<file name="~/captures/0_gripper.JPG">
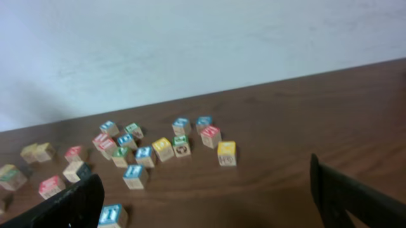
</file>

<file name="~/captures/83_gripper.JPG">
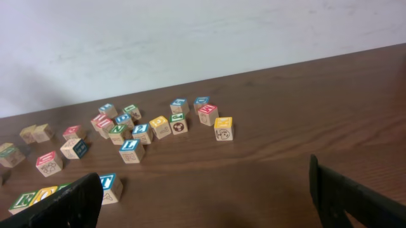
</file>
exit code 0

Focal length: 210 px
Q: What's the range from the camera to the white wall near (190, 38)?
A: 55.9 cm
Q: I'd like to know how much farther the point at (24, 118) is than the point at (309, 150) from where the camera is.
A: 33.6 cm
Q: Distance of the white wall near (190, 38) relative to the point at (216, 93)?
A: 17.3 cm
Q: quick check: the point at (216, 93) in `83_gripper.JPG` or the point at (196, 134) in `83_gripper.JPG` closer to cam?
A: The point at (196, 134) in `83_gripper.JPG`
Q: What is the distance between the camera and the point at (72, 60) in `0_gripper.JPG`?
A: 56.2 cm
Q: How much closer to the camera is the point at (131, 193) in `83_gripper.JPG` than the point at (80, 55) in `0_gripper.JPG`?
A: 24.5 cm
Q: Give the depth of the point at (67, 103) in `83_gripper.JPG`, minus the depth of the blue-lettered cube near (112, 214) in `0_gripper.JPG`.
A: 36.6 cm
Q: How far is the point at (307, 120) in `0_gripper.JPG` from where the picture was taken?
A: 43.2 cm
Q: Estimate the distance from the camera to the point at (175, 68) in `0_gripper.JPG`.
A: 57.8 cm
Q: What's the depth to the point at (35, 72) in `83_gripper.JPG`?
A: 60.7 cm
